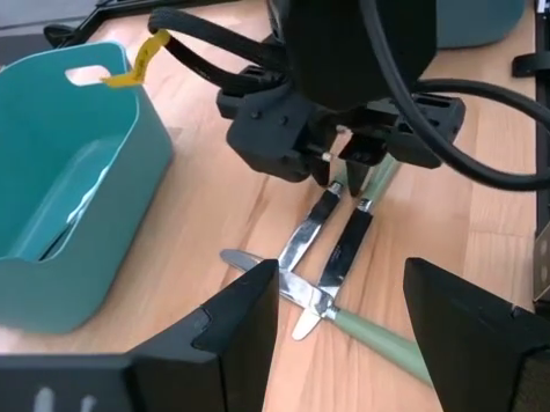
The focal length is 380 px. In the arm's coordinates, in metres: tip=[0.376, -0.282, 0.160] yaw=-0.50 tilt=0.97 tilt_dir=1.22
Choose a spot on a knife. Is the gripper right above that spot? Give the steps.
Knife: at (396, 347)
Where the gripper would land: (377, 386)
Gap right in the image ≈ 0.015 m
Gap up in the image ≈ 0.023 m
Image right, in the arm's axes = (cos(yaw), sin(yaw)) = (cos(-0.50), sin(-0.50)) = (0.878, -0.479)
Image up, in the arm's axes = (-sin(yaw), cos(yaw)) = (0.479, 0.878)
Move = gap right × image right + gap up × image up = 0.015 × (0.878, -0.479) + 0.023 × (0.479, 0.878) = (0.024, 0.013) m
Target = tip + move = (0.376, -0.282) + (0.024, 0.013) = (0.400, -0.269) m
Distance to move = √(0.024² + 0.013²) = 0.027 m
Lined up (within 0.02 m)? 0.027 ≥ 0.02, so no
